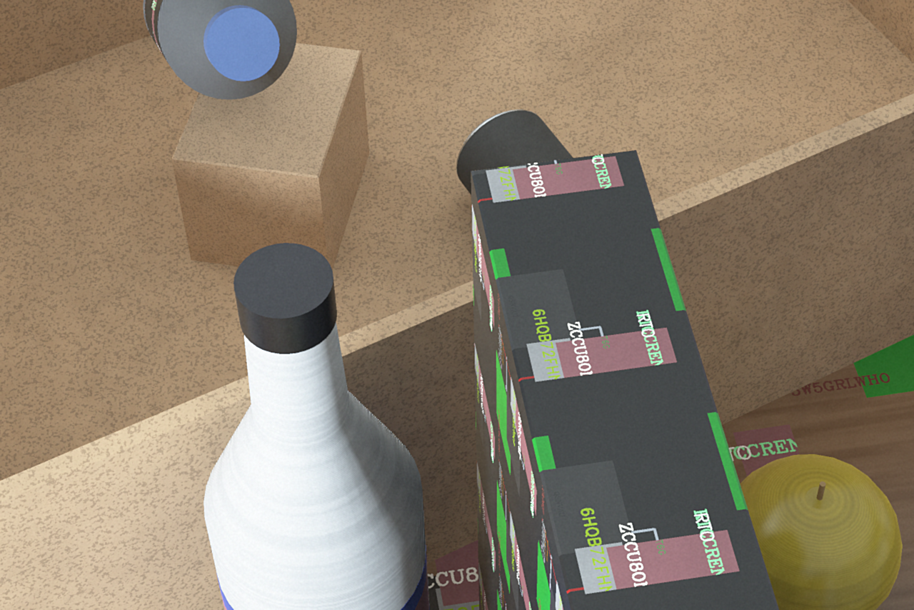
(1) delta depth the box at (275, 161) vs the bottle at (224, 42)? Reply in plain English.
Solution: The gap is 13.9 cm.
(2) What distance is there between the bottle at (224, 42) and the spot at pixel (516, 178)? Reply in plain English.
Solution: roughly 21.7 cm
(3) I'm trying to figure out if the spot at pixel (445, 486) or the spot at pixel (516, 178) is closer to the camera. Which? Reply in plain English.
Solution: The spot at pixel (516, 178) is closer to the camera.
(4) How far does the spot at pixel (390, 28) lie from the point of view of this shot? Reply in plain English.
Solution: The spot at pixel (390, 28) sits about 107.9 cm away.
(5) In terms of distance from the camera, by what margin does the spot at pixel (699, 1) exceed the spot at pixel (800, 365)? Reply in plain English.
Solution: The spot at pixel (699, 1) is 19.4 cm farther back.
